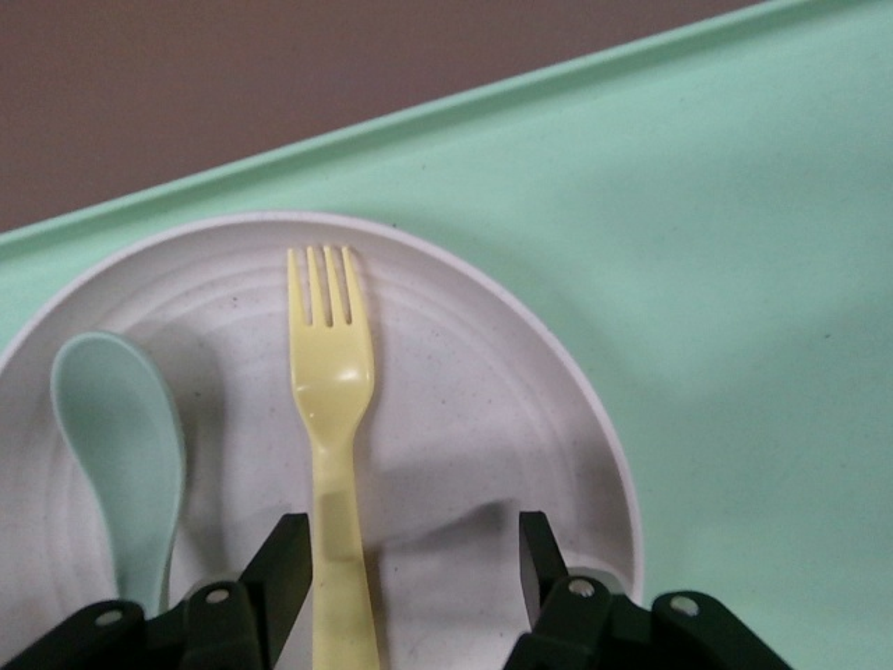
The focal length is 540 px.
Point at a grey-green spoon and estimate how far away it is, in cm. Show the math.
Location: (113, 401)
Edge pixels: (88, 333), (170, 566)
Apparent size = √((170 − 88)² + (566 − 333)²) = 247 px
Real size ≈ 7.7 cm
Distance from the camera = focal length × real size / apparent size = 540 × 7.7 / 247 = 16.8 cm
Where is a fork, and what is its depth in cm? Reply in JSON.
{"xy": [329, 345], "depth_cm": 16.4}
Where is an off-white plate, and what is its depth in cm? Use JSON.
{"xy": [484, 429], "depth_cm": 17.2}
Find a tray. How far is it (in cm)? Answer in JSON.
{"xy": [677, 191], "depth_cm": 16.5}
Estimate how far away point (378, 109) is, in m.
0.170
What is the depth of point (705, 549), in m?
0.172
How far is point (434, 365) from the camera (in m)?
0.171
